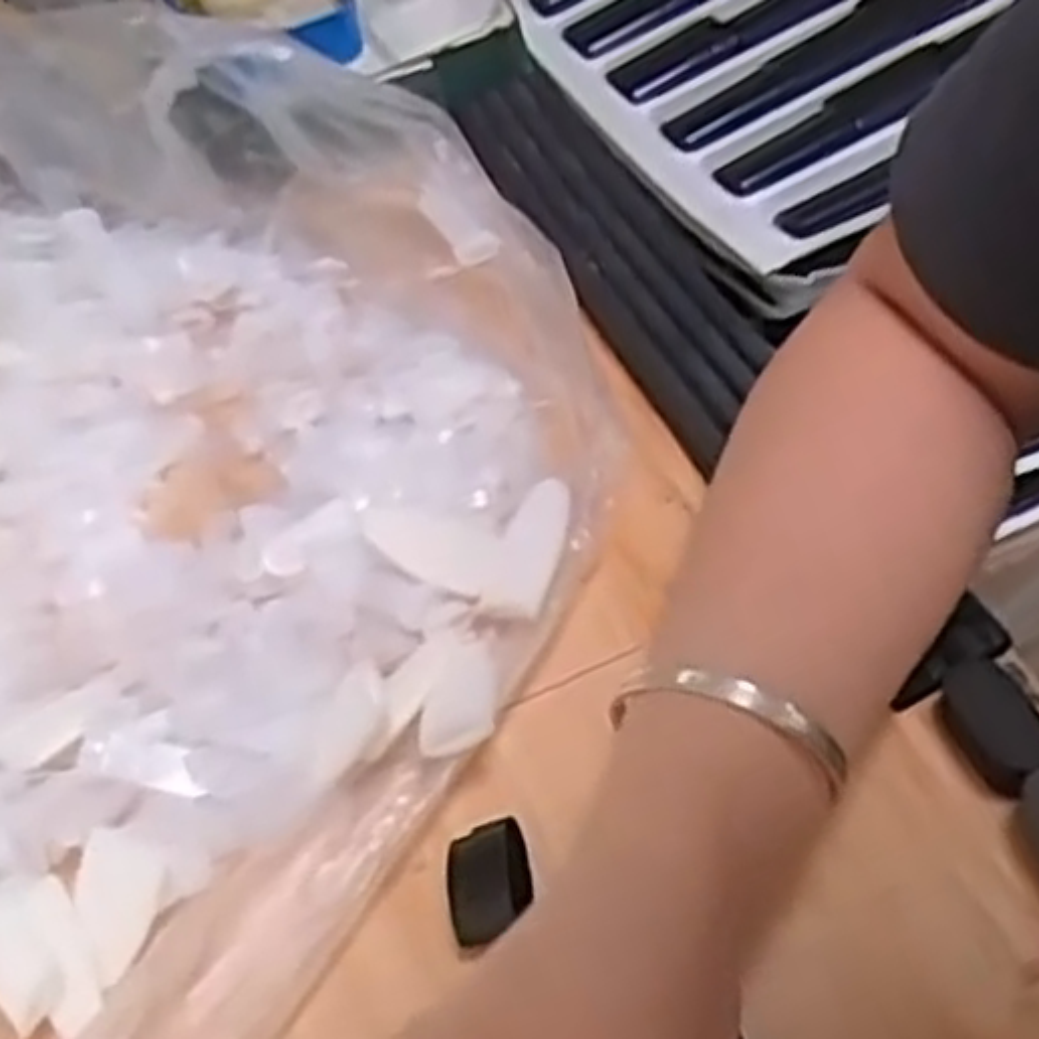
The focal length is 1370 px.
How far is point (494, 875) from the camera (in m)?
0.36
